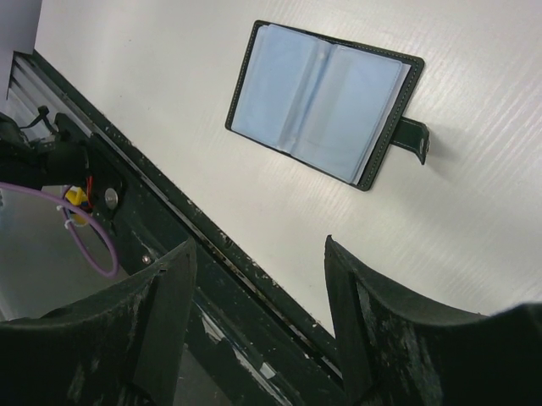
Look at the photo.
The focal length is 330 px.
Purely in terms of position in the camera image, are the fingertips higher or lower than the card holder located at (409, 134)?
Lower
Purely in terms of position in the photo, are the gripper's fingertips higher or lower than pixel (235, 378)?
Higher
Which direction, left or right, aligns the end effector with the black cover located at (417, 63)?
Right
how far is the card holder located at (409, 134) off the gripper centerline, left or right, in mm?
106 mm to the right
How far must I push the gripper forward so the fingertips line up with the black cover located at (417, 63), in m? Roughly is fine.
0.15 m
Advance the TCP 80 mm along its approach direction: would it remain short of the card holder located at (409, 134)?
Yes
